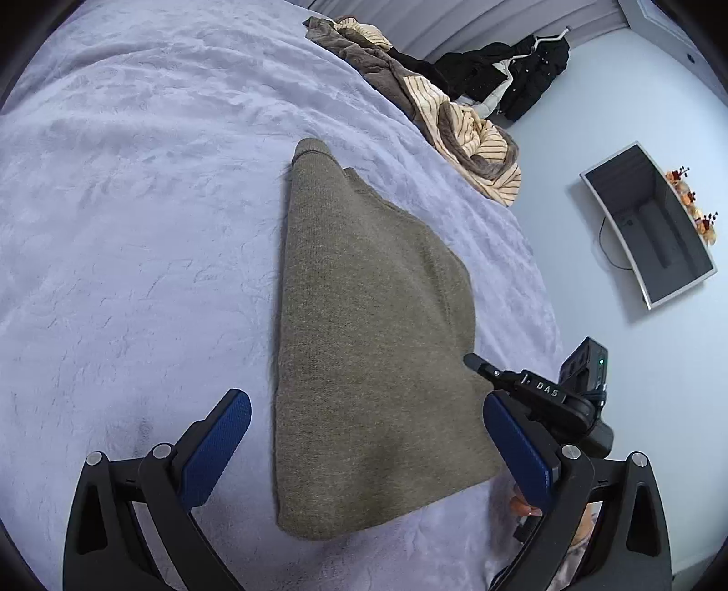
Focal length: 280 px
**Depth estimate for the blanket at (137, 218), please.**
approx. 142 millimetres

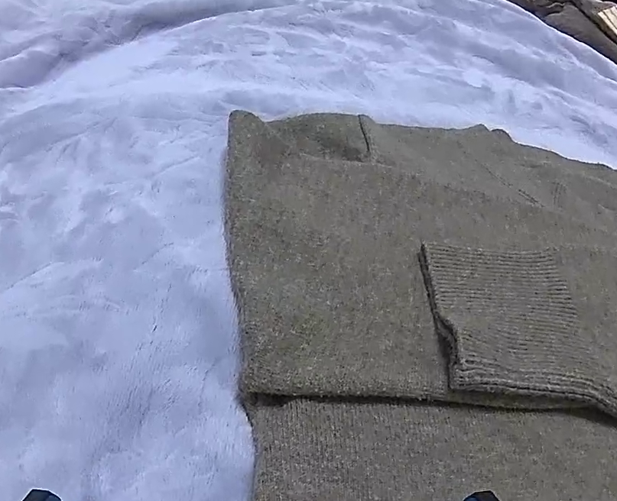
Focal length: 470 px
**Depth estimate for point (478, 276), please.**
approx. 209 millimetres

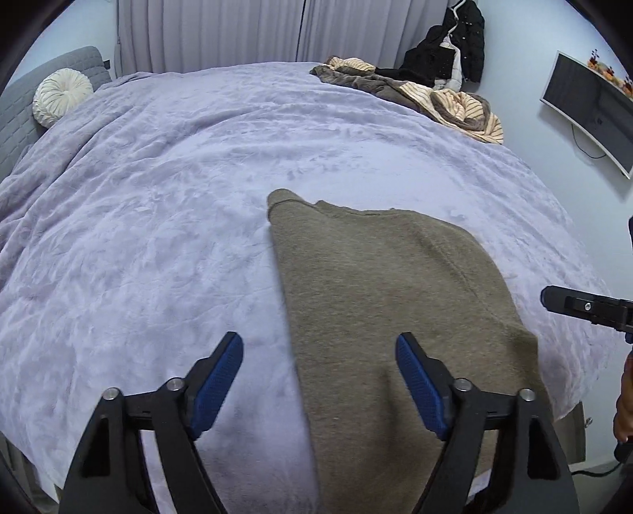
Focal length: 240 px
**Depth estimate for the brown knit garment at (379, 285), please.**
approx. 180 millimetres

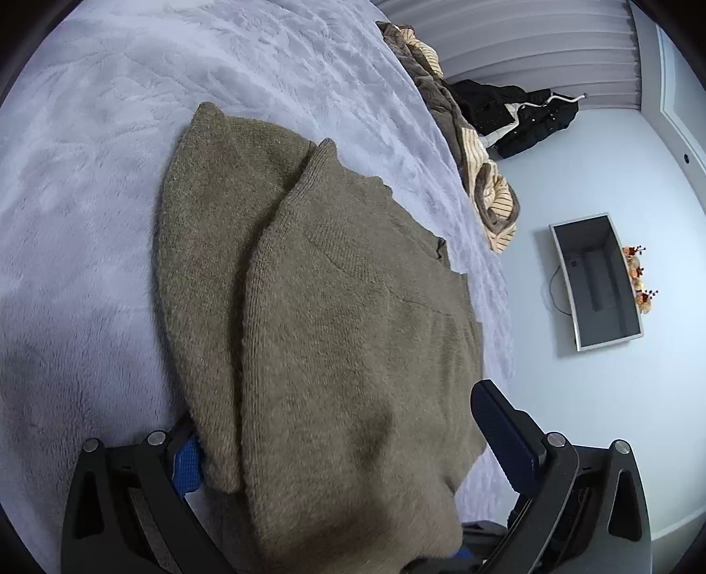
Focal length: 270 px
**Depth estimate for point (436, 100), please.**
approx. 513 millimetres

